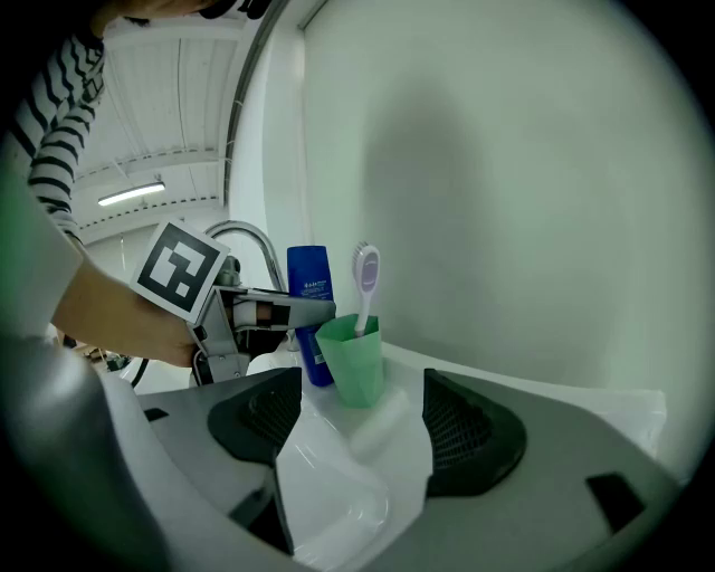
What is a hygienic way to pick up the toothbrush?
By its handle, avoiding the bristles
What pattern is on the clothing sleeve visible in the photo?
The sleeve has dark and white stripes.
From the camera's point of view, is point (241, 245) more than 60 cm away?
yes
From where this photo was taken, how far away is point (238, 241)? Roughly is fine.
approximately 122 cm
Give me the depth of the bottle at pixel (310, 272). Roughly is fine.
approximately 19 cm
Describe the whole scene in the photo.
A gripper's wide-angle camera looks over a white sink area, where a green cup holding a toothbrush stands beside a blue bottle. On the left, a person's arm is near another gripper device with a black-and-white square marker. A plain pale wall fills the right side, and a lit ceiling lamp is visible at the upper left.
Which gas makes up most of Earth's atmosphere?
Nitrogen
